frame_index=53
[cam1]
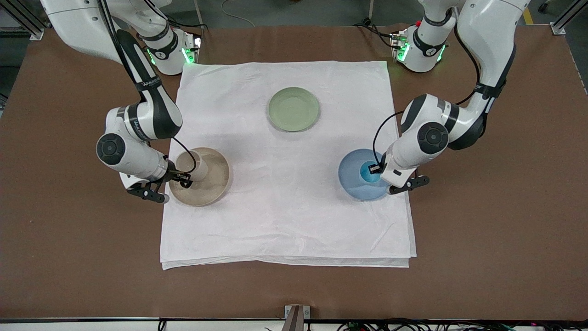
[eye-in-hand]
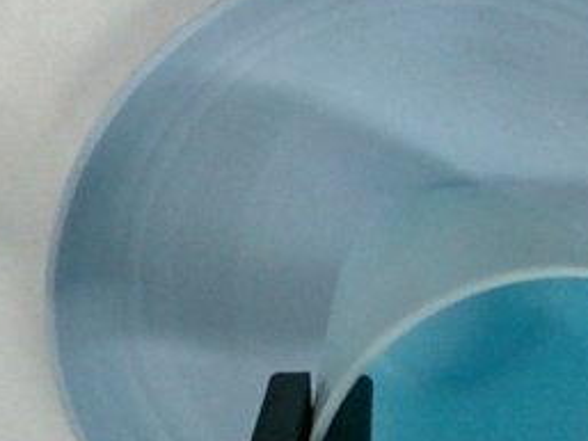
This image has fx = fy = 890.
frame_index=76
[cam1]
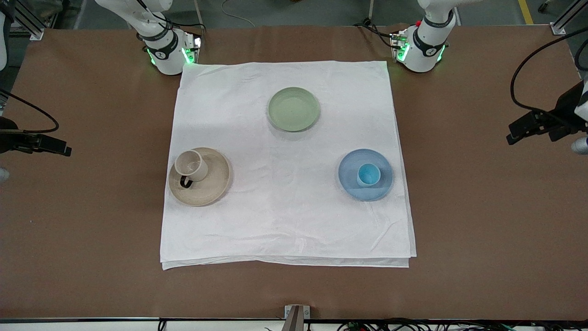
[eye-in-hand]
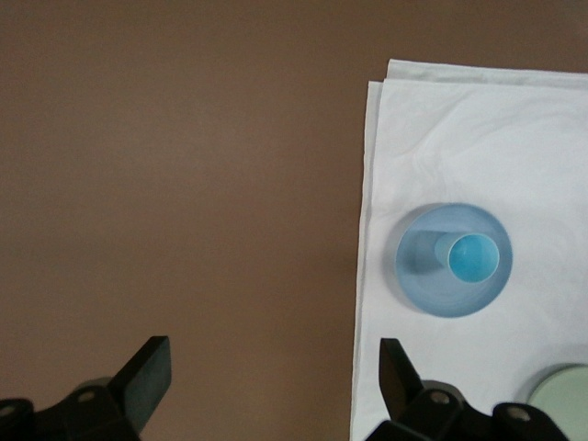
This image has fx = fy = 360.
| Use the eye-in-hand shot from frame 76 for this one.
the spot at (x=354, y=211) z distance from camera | 61 centimetres |
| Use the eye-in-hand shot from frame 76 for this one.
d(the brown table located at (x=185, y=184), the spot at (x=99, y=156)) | 15 centimetres |
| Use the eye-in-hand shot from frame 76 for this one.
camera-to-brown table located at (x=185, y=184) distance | 61 centimetres |
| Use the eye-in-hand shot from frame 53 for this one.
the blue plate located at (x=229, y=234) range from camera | 24 centimetres |
